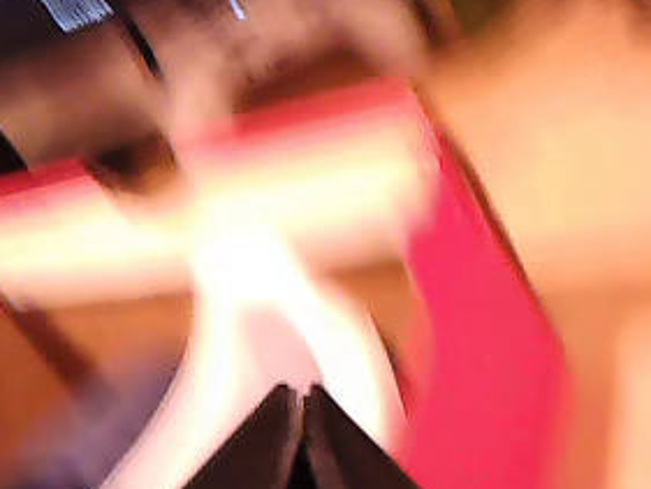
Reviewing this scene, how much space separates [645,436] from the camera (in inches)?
12.15

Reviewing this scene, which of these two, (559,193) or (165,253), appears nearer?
(165,253)

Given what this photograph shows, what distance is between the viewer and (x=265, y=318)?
0.268 meters

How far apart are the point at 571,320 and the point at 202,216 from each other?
0.434 ft

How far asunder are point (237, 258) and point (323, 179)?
32mm

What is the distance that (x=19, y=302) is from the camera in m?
0.387

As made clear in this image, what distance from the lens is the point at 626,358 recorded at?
1.094ft

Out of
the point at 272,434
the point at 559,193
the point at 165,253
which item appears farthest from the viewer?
the point at 559,193

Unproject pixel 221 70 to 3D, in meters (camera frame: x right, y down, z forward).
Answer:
(-0.058, -0.097, 0.579)

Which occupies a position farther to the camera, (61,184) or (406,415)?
(61,184)

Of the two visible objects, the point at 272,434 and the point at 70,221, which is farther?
the point at 70,221

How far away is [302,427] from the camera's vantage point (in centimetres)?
11.9

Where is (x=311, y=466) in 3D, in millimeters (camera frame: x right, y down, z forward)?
(-1, 23, 111)

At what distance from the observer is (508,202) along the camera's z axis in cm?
42.1

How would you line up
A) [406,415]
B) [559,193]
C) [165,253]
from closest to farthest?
[406,415], [165,253], [559,193]

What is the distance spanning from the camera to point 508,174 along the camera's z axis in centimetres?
43.5

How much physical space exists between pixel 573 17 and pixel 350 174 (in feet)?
0.880

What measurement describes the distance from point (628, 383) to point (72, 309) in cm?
19.3

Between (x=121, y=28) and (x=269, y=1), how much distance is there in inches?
5.34

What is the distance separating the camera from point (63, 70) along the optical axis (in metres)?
0.656

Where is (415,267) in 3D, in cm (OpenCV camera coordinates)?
(2.4, 0.6, 28.6)

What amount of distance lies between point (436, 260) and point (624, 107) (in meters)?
0.175

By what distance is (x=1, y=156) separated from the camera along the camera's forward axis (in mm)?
653
